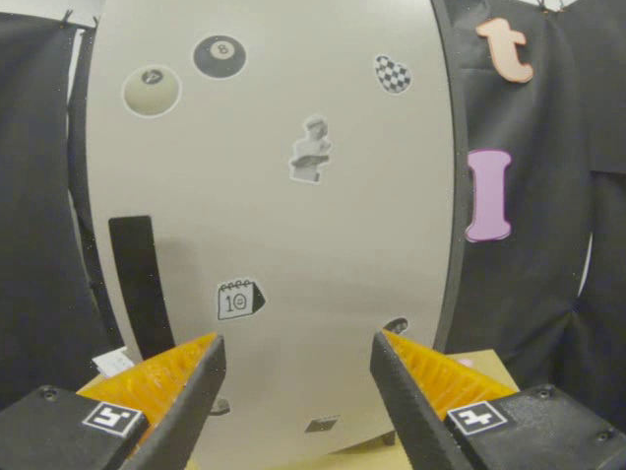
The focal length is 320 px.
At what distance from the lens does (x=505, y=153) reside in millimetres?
740

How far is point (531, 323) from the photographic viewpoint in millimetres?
820

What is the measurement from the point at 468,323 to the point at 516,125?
0.677m

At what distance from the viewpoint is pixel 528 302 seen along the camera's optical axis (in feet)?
2.662

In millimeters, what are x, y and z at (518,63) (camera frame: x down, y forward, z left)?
(-567, 658, -639)

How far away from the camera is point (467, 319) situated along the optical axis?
84.5cm

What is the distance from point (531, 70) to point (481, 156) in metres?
0.392

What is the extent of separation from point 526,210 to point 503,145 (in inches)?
8.74

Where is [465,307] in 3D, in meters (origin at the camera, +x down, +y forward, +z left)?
(0.252, 0.839, -0.451)

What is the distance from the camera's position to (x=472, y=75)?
27.74 inches

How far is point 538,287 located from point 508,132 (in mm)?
546

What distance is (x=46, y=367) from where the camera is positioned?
2.157 feet

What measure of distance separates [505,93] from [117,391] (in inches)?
40.58

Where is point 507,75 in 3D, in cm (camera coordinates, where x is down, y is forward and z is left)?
(-51.4, 67.8, -58.7)

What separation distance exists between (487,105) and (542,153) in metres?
0.234

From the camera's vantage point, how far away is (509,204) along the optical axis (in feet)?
2.520

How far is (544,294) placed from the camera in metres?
0.797

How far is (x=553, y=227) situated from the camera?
29.80 inches
